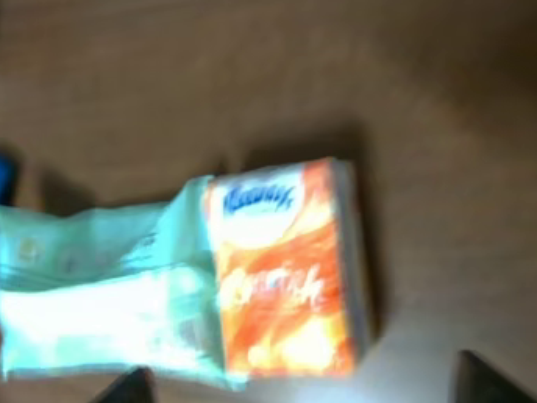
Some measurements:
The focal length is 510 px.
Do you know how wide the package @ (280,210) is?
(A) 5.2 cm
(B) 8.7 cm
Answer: A
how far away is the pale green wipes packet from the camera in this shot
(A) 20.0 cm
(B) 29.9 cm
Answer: A
